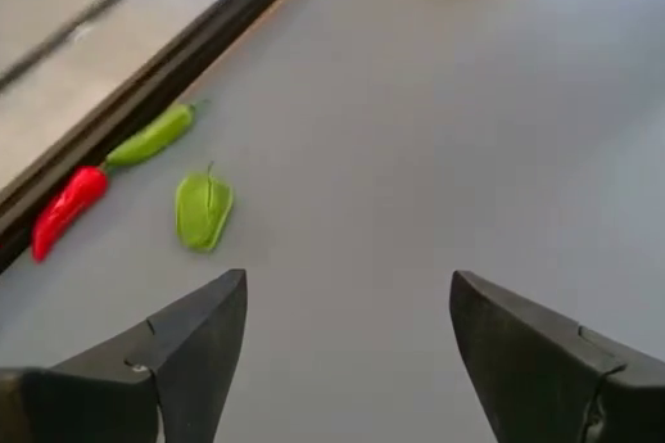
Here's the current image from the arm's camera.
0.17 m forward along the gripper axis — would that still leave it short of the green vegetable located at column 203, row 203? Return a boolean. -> false
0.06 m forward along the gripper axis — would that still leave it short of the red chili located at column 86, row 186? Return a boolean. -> true
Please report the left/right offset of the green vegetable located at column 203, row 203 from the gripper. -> 2.6 in left
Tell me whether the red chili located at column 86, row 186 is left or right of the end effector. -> left
